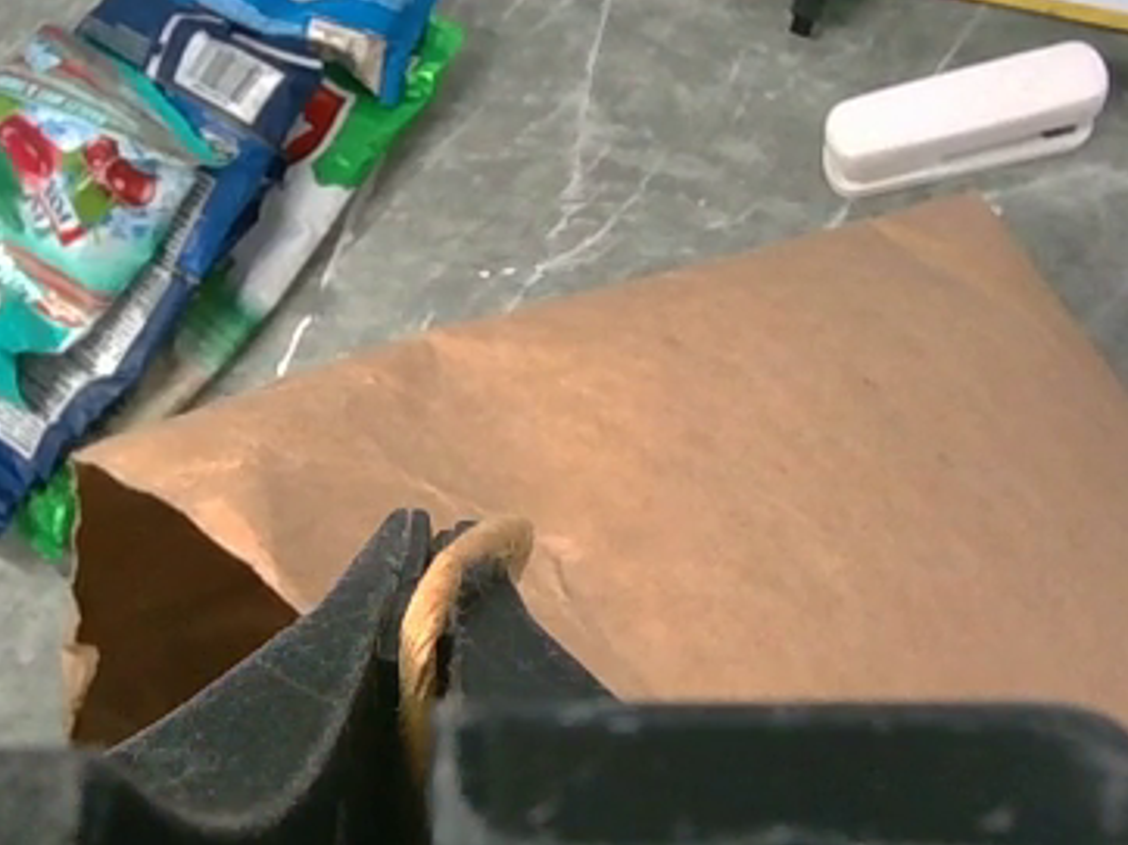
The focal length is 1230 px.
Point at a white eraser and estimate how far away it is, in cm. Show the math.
Location: (1017, 107)
Endpoints: (824, 157), (1108, 86)
Size in pixels = √((1108 - 824)² + (157 - 86)²) = 293 px
True size ≈ 10.6 cm
Distance from the camera = focal length × true size / size in pixels = 1230 × 10.6 / 293 = 44.5 cm
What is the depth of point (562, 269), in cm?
52.5
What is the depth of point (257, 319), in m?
0.540
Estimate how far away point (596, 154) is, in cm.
53.9
